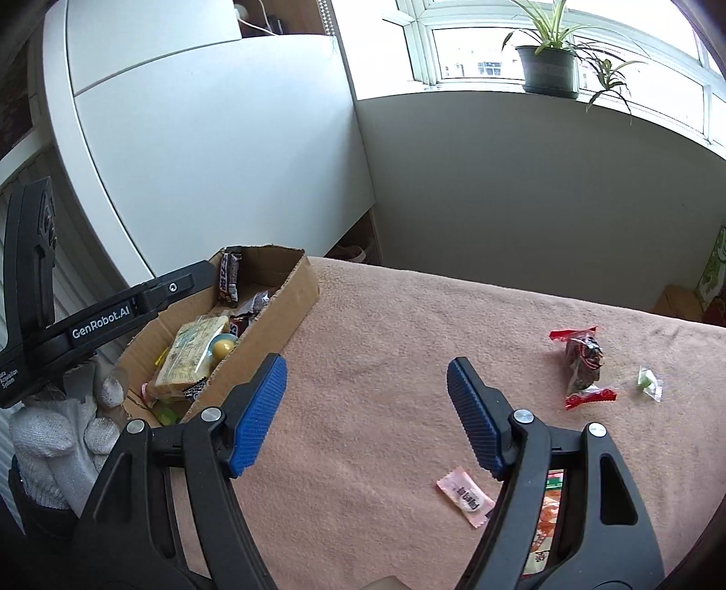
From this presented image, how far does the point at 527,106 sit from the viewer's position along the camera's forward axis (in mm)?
445

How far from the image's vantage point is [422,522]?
139 mm

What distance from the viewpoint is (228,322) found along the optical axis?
0.29 m

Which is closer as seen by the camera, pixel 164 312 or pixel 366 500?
pixel 366 500

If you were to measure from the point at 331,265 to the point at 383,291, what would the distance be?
0.316 ft

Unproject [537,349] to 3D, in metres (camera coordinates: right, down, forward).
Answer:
(0.163, 0.059, 0.222)

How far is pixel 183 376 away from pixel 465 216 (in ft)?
2.38

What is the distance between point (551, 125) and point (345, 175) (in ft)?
1.73

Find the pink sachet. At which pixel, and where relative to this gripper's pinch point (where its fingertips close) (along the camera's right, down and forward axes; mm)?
(465, 496), offset (70, 110, 16)

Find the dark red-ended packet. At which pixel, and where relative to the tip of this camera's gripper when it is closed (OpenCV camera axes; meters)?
[583,366], offset (0.177, 0.028, 0.039)

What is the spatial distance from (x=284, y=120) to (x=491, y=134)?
1.513 ft

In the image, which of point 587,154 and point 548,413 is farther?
point 587,154

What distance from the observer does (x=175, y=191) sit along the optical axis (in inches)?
12.63

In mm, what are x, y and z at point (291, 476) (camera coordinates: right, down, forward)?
(-59, 153, 182)

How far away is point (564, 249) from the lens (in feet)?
2.01

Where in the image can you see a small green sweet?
(649, 381)

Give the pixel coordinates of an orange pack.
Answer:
[547,513]

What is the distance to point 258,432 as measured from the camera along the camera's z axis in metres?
0.08

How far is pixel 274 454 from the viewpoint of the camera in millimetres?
197

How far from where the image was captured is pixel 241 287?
388 millimetres

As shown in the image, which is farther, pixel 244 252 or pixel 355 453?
pixel 244 252
